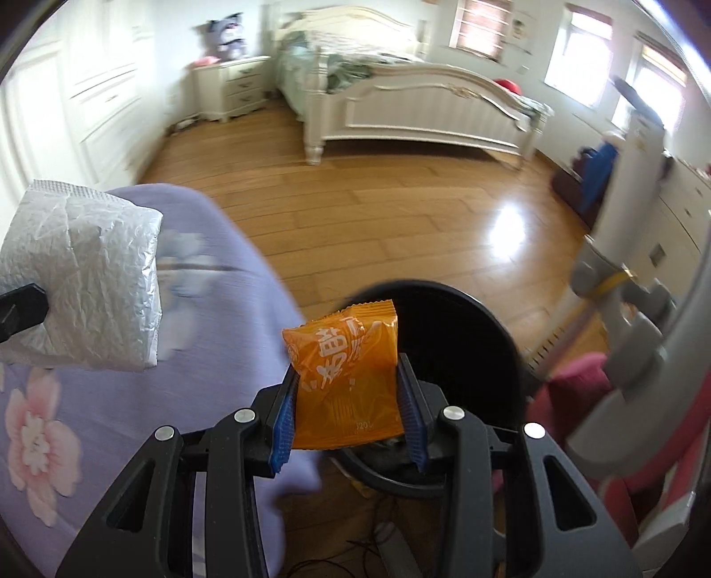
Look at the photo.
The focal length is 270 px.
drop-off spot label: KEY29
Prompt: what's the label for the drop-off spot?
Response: the drop-off spot is labelled KEY29.

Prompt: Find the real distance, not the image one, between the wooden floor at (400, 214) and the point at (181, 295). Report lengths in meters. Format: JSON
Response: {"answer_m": 1.092}

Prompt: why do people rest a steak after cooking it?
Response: resting lets the juices settle so less runs out when you cut it.

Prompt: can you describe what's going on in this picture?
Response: a black gripper is holding a shiny orange packet with a dark round container below it. to the left there's a purple flowered cloth and a silvery padded pouch held by another dark gripper. behind them are a wooden floor, a cream bed and some bright windows.

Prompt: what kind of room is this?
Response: it looks like a bedroom, with a big cream bed at the far end.

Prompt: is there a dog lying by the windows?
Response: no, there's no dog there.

